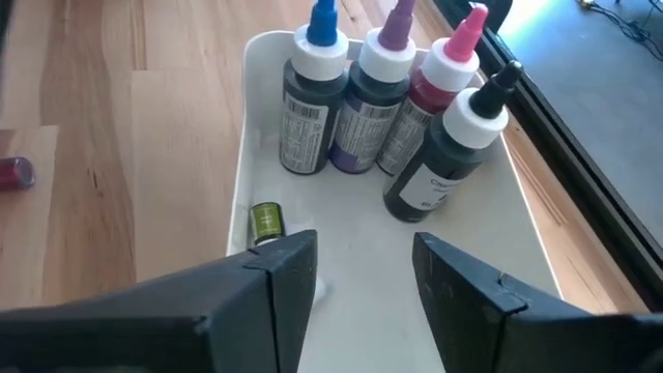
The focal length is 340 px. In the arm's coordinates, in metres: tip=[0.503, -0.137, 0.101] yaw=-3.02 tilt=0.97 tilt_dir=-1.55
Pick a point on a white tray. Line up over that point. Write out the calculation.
White tray: pixel (342, 244)
Spot straight below the gripper: (331, 316)
Error right in the picture ≈ 0.006 m
Error up in the picture ≈ 0.044 m
Picture right, in the arm's axes = (cos(yaw), sin(yaw)) = (cos(-3.02), sin(-3.02)) = (-0.993, -0.121)
Picture up, in the arm's axes = (-sin(yaw), cos(yaw)) = (0.121, -0.993)
Move = error right * picture right + error up * picture up = 0.006 * (-0.993, -0.121) + 0.044 * (0.121, -0.993) = (-0.001, -0.044) m
New position = tip + move = (0.503, -0.137) + (-0.001, -0.044) = (0.502, -0.181) m
Length of the move = sqrt((-0.001)^2 + (-0.044)^2) = 0.044 m
Lined up before moving (within 0.02 m)? 0.044 >= 0.02, so no
